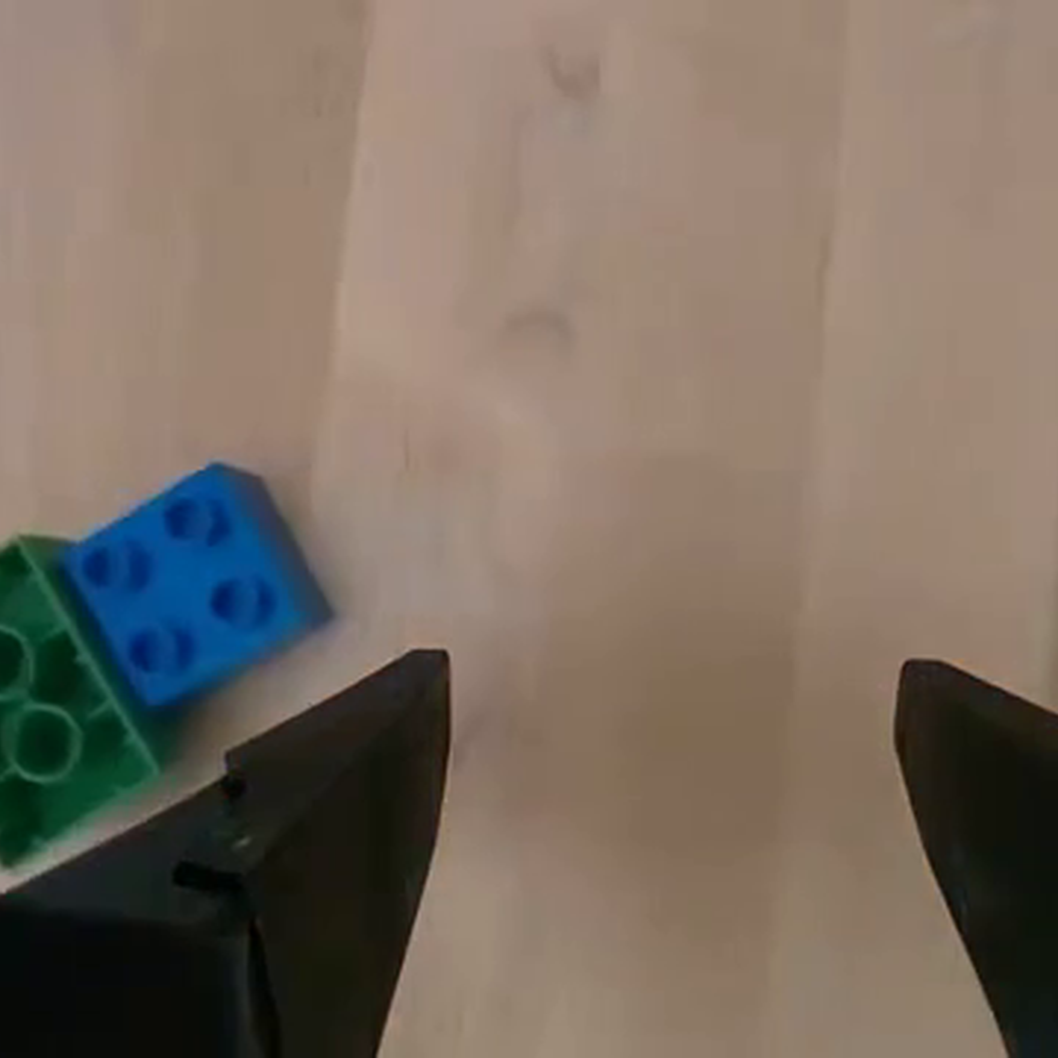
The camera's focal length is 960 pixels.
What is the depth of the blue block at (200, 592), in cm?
16.0
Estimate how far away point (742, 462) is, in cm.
17.6
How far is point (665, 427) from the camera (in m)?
0.177
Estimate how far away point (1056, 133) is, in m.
0.179
